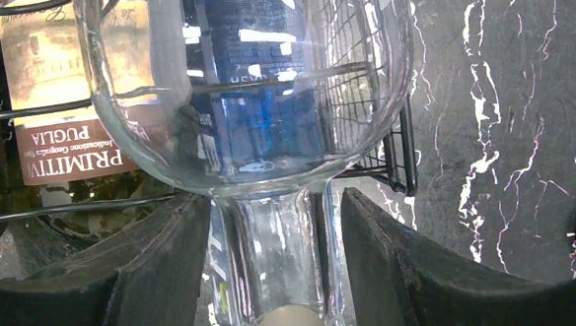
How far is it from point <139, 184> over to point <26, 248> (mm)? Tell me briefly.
The distance is about 125 mm.
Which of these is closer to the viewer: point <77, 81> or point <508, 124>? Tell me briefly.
That's point <77, 81>.
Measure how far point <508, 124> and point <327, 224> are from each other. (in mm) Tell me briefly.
Somewhere around 227 mm.
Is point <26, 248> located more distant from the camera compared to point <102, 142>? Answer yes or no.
yes
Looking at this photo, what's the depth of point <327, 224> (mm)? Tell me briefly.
About 129 mm.
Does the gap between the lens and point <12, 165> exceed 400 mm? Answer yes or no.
no
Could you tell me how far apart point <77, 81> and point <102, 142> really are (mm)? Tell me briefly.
It comes to 29 mm.
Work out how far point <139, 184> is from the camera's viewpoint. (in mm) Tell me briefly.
Around 210 mm.
